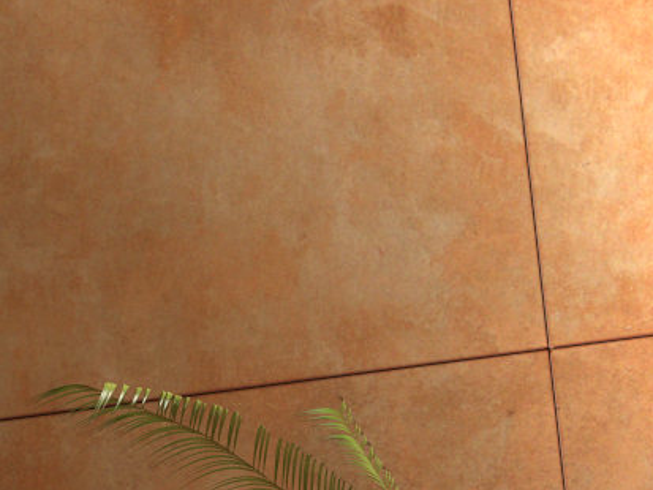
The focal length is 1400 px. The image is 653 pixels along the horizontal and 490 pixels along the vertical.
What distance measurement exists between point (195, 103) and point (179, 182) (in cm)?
13

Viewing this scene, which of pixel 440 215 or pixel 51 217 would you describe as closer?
pixel 51 217

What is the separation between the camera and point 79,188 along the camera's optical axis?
7.29 feet

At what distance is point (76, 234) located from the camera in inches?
87.3

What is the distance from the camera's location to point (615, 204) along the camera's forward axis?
2.54 metres

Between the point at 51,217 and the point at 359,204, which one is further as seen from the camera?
the point at 359,204

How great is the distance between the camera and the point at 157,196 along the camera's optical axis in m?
2.26

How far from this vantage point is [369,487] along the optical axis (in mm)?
2359

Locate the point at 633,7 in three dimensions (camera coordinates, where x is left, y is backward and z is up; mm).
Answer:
(-557, -2569, 433)

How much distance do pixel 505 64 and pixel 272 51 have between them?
1.40 ft

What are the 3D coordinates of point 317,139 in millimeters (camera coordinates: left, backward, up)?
(16, -2356, 177)

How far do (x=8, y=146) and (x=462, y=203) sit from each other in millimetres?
782

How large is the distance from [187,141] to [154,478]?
0.55 m

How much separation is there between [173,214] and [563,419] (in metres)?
0.78

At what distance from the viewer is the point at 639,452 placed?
99.5 inches

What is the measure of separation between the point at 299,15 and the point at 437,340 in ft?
1.97

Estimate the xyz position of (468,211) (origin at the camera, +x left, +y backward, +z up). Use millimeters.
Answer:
(-246, -2442, 59)

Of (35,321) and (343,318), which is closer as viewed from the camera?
(35,321)

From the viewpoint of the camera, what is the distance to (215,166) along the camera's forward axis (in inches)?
90.5

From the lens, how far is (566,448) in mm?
2483

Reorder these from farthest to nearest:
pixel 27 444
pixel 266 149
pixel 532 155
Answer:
pixel 532 155 → pixel 266 149 → pixel 27 444

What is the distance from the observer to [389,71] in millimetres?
2405

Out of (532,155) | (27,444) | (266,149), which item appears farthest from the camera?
(532,155)
